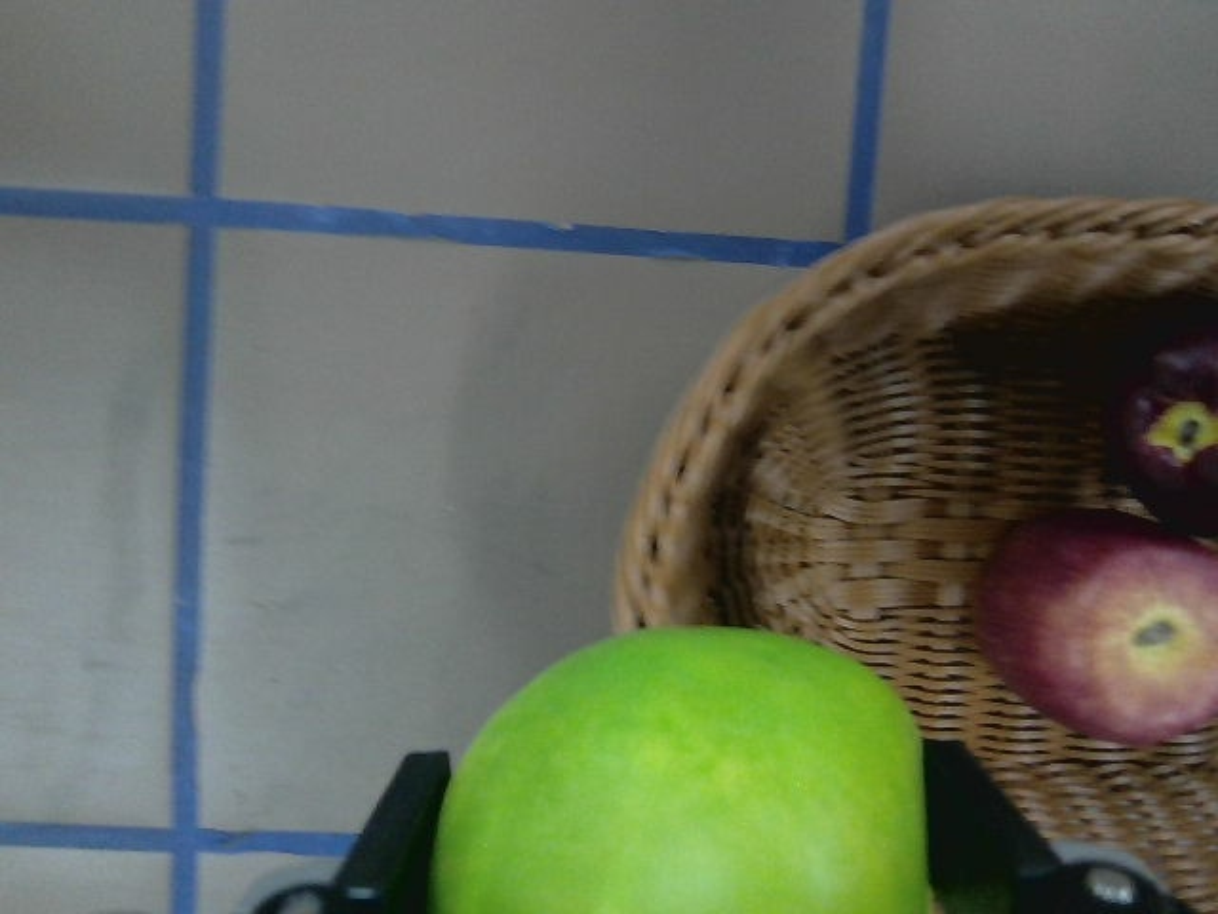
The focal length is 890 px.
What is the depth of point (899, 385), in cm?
32.6
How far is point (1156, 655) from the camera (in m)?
0.270
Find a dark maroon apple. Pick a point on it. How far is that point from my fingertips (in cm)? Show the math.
Where the fingertips would meet: at (678, 775), depth ≈ 16.0 cm
Dark maroon apple: at (1097, 600), depth ≈ 27.2 cm
Forward = object depth − fingertip depth = 27.2 − 16.0 = 11.2 cm
Right of the fingertips ≈ 13.7 cm
Down from the fingertips ≈ -1.3 cm
Straight-line distance = √(forward² + right² + down²) = √(11.2² + 13.7² + (-1.3)²) = 17.7 cm
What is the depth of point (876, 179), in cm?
32.4
